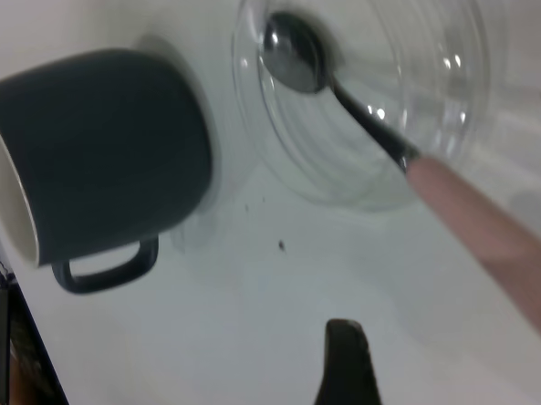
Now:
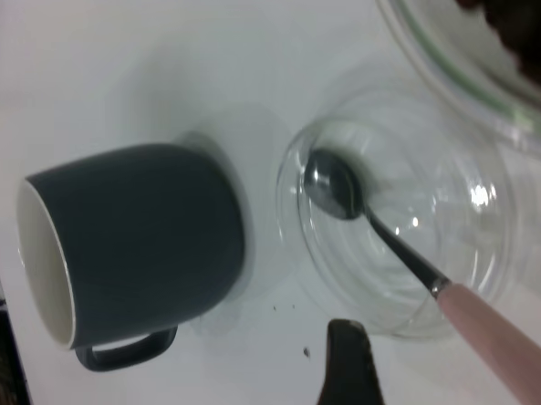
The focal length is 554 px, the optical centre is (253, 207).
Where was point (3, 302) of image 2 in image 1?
[13, 274]
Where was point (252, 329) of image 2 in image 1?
[230, 236]
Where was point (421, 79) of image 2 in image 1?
out of view
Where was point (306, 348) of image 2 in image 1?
[281, 241]
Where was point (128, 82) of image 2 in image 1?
[79, 2]
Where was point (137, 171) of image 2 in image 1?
[85, 76]
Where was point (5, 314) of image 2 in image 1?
[17, 286]
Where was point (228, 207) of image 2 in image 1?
[187, 107]
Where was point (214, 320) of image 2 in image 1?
[195, 236]
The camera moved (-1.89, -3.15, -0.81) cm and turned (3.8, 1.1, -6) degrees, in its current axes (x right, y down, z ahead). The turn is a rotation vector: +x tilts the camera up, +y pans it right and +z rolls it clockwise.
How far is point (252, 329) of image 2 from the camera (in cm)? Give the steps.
In image 1: (230, 236)
Lens distortion: small
Corrected for the turn = (230, 236) rotated by (-3.8, -1.1, 6) degrees = (214, 270)
Disparity in y = 270 − 329 = -59 px
Pixels from centre = 270 − 207 = 63 px
Depth = (focal length × move down − pixels from centre × move ahead) ÷ disparity = (554 × (-3.15) − 63 × (-0.81)) ÷ (-59) = (-1745.1 − (-51.03)) ÷ (-59) = -1694.07 ÷ (-59) = 28.7 cm
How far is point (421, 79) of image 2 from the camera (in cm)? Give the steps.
In image 1: out of view, so can't triangulate
Depth by eye ≈ 17.5 cm
